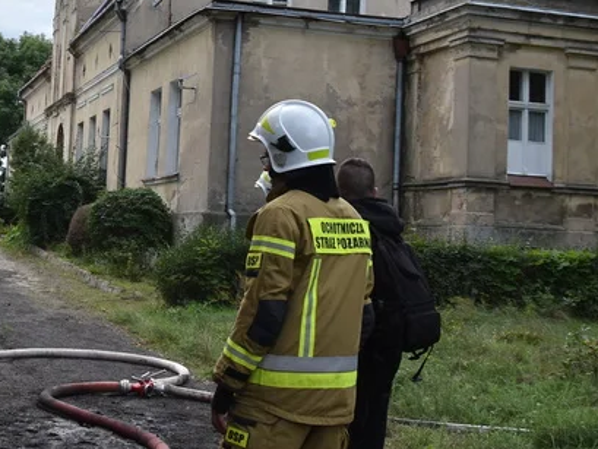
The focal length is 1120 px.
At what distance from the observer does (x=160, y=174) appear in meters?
23.3

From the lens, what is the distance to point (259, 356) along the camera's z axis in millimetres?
4097

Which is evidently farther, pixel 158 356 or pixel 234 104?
pixel 234 104

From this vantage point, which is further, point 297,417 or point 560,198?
point 560,198

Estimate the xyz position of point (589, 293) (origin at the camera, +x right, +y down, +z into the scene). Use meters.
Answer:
(4.23, 0.98, 17.48)

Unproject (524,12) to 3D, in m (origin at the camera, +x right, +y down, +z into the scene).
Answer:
(3.87, -3.69, 19.92)

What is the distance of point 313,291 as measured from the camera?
4.22m

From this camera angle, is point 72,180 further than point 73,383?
Yes

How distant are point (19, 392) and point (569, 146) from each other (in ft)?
45.7

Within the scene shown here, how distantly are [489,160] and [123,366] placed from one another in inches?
431

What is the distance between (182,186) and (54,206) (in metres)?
6.24

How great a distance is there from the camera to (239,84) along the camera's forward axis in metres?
20.2

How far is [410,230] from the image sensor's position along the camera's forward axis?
20757 mm

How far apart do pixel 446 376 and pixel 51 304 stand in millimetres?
7276

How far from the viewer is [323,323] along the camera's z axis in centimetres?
424

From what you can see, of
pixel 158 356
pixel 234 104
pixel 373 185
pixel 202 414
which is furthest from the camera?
pixel 234 104

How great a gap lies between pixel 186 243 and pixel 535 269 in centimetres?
518

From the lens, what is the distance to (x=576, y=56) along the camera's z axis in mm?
20638

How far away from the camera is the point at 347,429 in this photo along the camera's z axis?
4.56 meters

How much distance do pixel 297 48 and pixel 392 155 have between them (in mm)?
2761

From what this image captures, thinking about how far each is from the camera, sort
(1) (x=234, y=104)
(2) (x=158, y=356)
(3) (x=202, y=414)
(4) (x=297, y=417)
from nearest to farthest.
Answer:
1. (4) (x=297, y=417)
2. (3) (x=202, y=414)
3. (2) (x=158, y=356)
4. (1) (x=234, y=104)

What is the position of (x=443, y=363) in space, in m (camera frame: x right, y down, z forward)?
(1.28, 1.25, 10.63)

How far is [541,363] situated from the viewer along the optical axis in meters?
11.0
